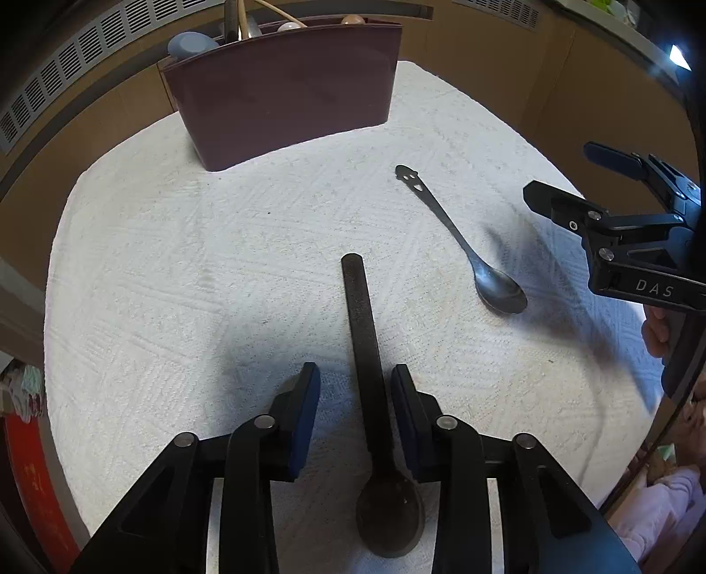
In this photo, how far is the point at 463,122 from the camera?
9.18 inches

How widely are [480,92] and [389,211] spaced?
1.905ft

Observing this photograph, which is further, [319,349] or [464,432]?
[319,349]

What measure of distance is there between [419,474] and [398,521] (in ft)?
0.193

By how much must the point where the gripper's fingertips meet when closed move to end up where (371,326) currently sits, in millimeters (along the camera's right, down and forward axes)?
(9, -21, 6)

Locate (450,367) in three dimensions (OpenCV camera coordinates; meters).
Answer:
(0.050, 0.035, 0.130)

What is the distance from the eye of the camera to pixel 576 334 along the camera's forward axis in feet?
0.451

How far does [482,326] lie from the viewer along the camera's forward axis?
140 millimetres

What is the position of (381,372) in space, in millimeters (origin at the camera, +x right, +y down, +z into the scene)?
(13, 36, 127)

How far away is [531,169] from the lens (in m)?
0.208

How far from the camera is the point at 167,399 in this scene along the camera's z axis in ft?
0.382

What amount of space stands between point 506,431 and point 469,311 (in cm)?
7.1

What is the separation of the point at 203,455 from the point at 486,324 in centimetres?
14.7

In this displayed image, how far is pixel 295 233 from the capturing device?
0.530 feet

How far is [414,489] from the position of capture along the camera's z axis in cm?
10.3

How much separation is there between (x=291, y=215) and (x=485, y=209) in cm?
13.9

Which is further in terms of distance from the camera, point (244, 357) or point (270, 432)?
point (244, 357)

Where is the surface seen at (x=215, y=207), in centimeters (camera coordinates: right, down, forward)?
(-10.1, -6.6, 17.1)

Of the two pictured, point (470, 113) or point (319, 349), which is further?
point (470, 113)

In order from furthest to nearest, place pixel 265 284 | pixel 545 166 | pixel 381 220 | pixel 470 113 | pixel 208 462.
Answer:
pixel 470 113 > pixel 545 166 > pixel 381 220 > pixel 265 284 > pixel 208 462

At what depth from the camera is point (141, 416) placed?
110 mm

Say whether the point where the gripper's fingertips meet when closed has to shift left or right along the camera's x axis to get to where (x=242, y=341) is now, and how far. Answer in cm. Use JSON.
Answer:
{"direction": "left", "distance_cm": 5.8}

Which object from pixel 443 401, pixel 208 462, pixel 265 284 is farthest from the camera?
pixel 265 284

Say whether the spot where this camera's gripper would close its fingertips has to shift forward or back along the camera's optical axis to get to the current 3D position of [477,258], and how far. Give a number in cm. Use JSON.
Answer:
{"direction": "forward", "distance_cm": 2.8}

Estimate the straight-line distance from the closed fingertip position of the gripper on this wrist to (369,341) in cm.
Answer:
1.6

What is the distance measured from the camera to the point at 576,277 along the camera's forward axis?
0.512 ft

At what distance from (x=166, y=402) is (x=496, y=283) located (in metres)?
0.205
